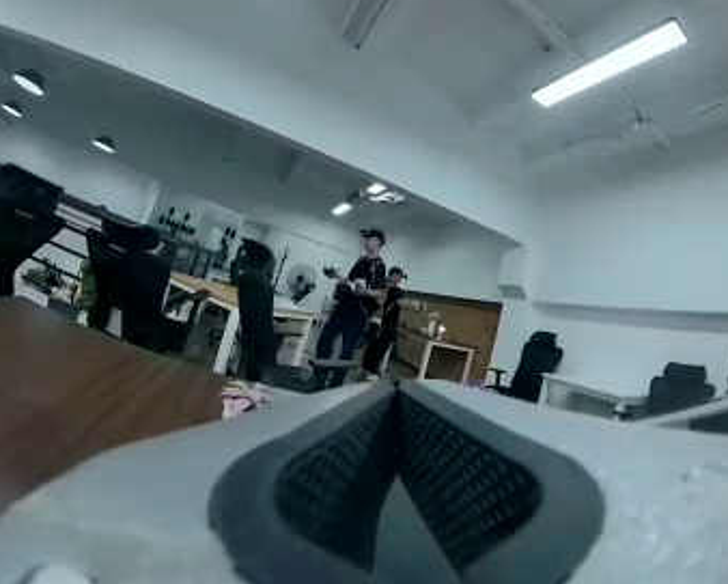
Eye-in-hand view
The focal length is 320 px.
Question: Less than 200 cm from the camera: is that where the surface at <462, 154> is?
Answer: No

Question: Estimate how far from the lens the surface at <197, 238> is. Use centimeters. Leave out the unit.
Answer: 431.8

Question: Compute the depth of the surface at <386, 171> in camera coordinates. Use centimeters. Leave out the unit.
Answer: 288.1

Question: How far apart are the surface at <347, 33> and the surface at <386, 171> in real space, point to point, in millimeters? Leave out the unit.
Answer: 1470

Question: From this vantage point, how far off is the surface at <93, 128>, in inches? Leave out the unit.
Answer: 141.2

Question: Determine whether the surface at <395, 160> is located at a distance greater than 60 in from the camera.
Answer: Yes

